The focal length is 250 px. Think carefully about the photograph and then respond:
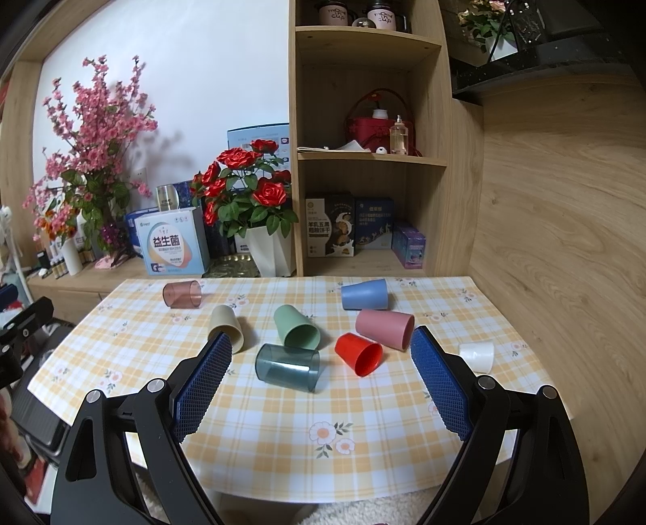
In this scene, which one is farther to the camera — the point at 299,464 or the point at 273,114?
the point at 273,114

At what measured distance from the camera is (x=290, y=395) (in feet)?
1.197

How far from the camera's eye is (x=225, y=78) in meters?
0.766

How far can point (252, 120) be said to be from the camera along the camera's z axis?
85.6 centimetres

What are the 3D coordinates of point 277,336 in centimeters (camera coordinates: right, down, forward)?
(-8.5, 14.1, 50.1)

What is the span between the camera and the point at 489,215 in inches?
22.58

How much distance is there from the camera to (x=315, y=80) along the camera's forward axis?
2.474 feet

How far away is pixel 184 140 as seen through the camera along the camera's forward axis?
2.890 ft

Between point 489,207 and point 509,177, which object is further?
point 489,207

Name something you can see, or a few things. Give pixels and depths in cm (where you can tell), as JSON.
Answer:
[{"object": "pink cup", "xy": [385, 328], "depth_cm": 43.8}, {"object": "wooden wall", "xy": [565, 242]}, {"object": "blue cup", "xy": [365, 294], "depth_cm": 55.3}, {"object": "checked tablecloth", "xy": [282, 424], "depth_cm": 31.5}, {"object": "green cup", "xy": [296, 327]}, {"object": "small white cup", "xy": [478, 355], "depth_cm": 35.0}]

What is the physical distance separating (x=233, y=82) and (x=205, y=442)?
115.5cm

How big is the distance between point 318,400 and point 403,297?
37.4 cm

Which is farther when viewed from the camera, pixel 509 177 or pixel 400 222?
pixel 400 222

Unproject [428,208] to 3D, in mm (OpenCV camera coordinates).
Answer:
(355, -192, 737)

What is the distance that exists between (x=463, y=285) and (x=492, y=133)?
1.503 ft

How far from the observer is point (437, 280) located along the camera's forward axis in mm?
705

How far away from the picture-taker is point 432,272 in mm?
736

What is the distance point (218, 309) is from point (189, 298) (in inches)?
5.58
